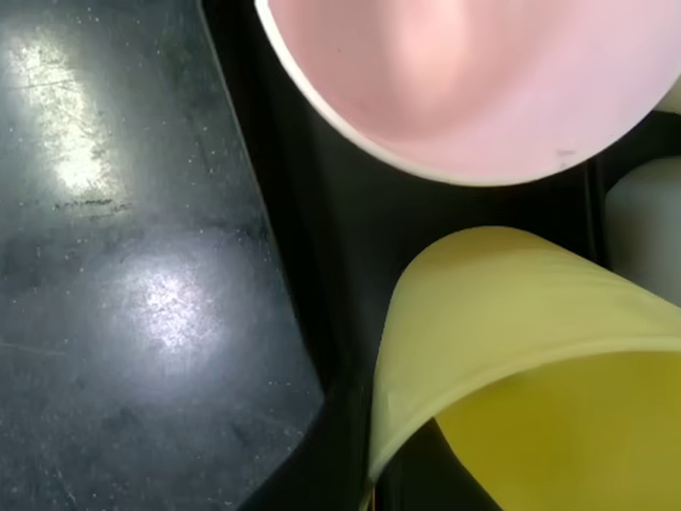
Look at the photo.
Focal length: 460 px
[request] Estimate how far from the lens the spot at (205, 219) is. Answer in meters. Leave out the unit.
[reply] 0.158
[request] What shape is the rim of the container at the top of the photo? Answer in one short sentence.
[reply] The rim is round and curved.
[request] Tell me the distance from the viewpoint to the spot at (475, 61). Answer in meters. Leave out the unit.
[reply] 0.143
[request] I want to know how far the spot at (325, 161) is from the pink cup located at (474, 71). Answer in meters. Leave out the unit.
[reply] 0.055
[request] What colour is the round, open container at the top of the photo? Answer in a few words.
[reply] Light pink
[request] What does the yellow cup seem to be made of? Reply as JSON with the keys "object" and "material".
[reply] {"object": "yellow cup", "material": "plastic"}
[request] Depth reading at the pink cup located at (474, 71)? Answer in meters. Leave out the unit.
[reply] 0.143
